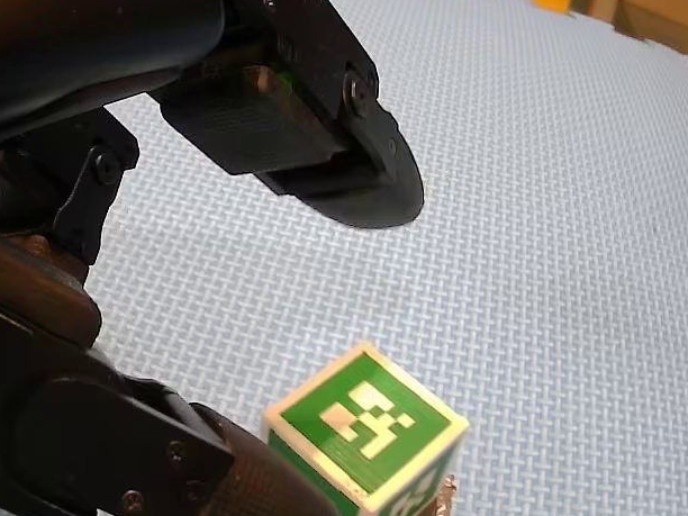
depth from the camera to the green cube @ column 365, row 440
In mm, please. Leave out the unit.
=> 148
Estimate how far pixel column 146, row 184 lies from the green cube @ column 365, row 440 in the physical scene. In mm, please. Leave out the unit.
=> 147
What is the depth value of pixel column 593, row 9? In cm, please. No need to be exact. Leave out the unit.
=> 145
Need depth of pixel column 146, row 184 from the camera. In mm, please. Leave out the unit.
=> 260
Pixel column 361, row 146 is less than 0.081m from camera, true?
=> No
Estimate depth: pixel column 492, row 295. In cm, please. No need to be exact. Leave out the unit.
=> 24
